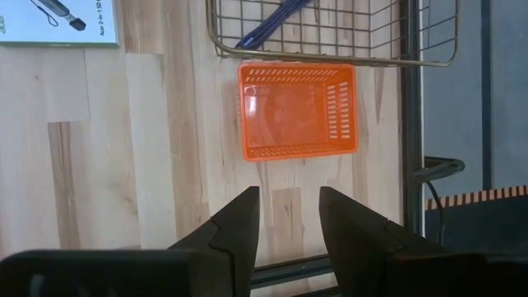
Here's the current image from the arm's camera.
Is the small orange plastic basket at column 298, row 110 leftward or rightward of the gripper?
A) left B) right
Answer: B)
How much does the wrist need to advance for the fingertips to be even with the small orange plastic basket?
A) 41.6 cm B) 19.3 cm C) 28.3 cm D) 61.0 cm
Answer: C)
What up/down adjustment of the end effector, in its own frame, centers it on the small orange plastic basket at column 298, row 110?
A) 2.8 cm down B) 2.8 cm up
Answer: A)
